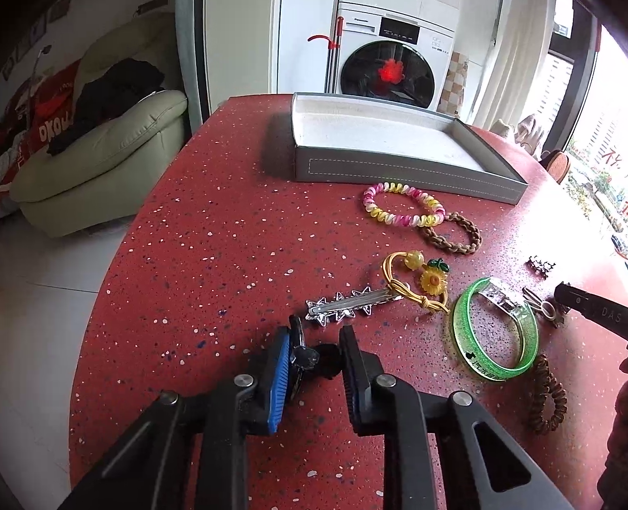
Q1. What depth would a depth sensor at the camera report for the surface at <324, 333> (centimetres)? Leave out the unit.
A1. 13.4

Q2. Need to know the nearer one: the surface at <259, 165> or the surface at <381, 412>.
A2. surface at <381, 412>

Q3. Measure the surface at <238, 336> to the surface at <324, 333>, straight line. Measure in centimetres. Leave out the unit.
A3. 4.8

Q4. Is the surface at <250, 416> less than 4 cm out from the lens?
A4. No

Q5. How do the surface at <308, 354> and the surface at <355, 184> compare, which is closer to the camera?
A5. surface at <308, 354>

